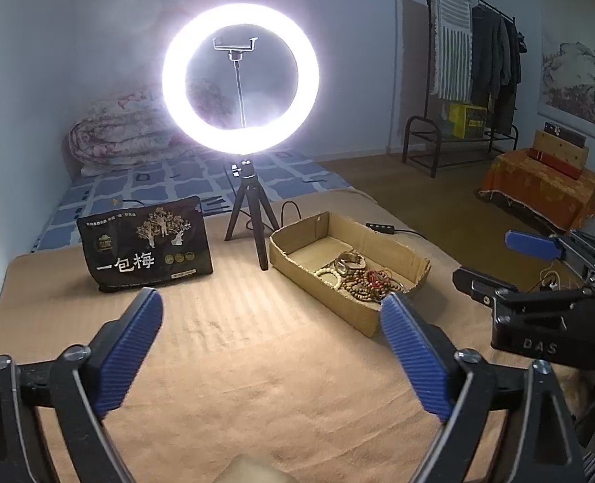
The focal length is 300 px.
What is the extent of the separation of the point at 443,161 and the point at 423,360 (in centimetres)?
244.4

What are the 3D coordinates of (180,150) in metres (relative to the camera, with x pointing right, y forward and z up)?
(-0.495, 1.142, 0.383)

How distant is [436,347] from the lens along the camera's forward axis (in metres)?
0.085

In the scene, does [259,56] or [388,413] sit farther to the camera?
[259,56]

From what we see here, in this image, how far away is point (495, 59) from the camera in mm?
1563

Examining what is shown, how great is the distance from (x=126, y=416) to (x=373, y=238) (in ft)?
1.681

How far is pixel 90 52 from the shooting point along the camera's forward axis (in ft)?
3.309

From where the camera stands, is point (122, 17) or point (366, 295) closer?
point (366, 295)

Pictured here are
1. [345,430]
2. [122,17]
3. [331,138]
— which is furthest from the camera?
[331,138]

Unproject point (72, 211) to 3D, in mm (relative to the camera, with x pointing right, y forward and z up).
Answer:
(-732, 756, 82)

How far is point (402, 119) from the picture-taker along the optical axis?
7.168 feet

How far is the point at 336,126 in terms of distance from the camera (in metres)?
1.973

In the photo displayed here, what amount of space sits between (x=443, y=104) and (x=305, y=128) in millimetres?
1170

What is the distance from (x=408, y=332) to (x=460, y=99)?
2378mm

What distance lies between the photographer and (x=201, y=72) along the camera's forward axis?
137.7 centimetres

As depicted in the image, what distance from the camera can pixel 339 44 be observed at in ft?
5.380

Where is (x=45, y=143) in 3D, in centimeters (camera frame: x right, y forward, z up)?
(-88.4, 71.0, 32.7)

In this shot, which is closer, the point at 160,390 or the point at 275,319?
the point at 160,390

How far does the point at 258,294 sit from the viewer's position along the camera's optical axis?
50.0 centimetres

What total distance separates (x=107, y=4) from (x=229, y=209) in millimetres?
1371

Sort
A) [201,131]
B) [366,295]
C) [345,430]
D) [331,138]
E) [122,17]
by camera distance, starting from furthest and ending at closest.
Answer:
[331,138], [122,17], [366,295], [201,131], [345,430]

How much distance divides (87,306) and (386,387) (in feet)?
1.664

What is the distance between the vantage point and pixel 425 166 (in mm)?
2005
